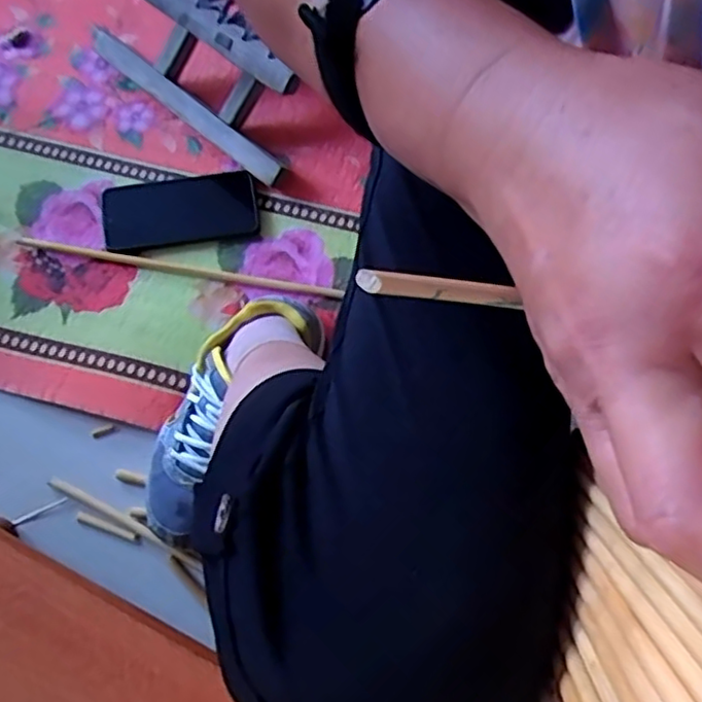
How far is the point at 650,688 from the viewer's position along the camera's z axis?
19.1 cm

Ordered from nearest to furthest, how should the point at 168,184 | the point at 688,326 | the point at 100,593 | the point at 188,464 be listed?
the point at 688,326 → the point at 100,593 → the point at 188,464 → the point at 168,184

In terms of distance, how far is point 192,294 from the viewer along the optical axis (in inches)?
26.61

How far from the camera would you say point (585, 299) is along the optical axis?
5.98 inches

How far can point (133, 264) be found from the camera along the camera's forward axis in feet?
2.228

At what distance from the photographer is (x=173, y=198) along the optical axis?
69.0cm

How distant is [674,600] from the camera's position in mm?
197

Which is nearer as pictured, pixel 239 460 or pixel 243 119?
pixel 239 460

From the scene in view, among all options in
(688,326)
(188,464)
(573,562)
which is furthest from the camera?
(188,464)

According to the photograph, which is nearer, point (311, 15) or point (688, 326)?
point (688, 326)

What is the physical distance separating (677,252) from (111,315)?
601 millimetres

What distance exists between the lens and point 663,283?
13.8cm

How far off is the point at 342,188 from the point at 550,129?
578mm

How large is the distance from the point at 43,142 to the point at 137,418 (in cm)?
29.5

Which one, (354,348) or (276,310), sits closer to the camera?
(354,348)

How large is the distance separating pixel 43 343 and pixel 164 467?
0.180 meters

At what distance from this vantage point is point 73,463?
0.627m

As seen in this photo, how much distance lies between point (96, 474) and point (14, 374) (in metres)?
0.123

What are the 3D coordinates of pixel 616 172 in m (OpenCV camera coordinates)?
(0.059, -0.040, 0.152)

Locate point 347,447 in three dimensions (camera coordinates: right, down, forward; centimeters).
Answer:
(-0.2, 4.1, 29.2)

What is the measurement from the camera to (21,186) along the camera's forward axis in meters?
0.675

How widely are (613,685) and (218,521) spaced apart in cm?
16.6

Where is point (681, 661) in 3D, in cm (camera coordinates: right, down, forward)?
(8.9, 8.4, 18.3)
